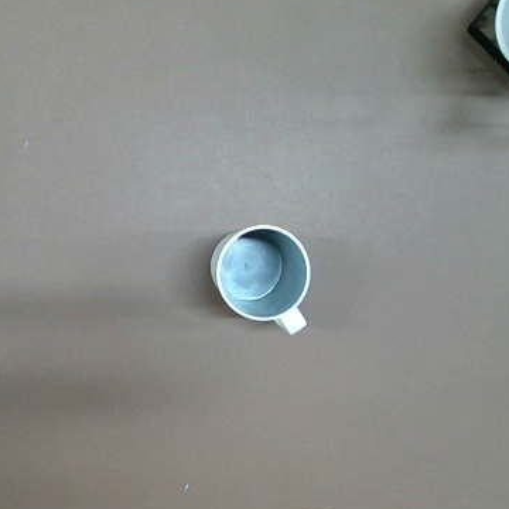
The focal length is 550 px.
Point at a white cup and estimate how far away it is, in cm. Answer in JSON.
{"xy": [259, 265], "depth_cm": 56.5}
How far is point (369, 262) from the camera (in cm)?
57.0
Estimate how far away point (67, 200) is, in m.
0.550
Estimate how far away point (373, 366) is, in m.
0.591
